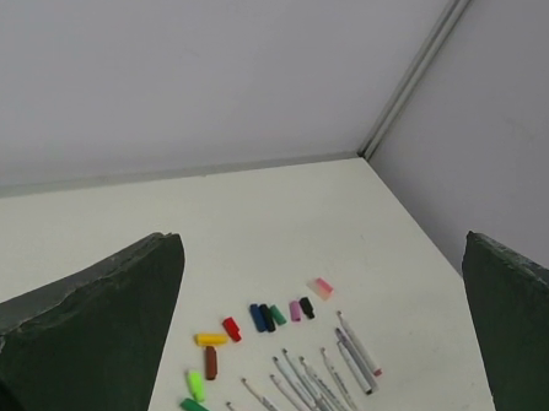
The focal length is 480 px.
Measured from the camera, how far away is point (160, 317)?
0.447 ft

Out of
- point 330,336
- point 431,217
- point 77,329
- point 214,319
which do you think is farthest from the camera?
point 431,217

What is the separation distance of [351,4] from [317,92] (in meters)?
0.178

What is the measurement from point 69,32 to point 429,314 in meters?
0.690

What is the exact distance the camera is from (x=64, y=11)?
0.570 m

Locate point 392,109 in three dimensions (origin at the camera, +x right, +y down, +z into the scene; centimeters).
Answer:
(26.1, -21.2, 103.7)

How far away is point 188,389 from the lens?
0.600 meters

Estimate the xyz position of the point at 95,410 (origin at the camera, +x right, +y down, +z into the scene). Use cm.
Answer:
(-3.5, 4.1, 10.0)

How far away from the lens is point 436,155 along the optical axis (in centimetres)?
97.5

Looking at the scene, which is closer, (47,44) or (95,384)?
(95,384)

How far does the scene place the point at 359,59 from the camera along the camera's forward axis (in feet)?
2.886

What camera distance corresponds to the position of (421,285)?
0.866 meters

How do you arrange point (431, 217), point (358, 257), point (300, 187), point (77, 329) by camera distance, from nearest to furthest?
point (77, 329) → point (358, 257) → point (300, 187) → point (431, 217)

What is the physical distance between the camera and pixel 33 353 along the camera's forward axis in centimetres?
8.0

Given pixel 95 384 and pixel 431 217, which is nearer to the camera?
pixel 95 384

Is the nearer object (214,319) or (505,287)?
(505,287)

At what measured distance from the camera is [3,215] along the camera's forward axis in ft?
2.233

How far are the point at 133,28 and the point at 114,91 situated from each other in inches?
3.85

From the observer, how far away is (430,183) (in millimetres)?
999

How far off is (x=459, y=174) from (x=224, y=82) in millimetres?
501

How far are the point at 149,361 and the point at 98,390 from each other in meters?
0.026

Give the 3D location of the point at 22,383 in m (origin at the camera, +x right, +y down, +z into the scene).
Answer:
(-0.038, 0.027, 0.078)

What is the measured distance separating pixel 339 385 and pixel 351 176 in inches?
19.01
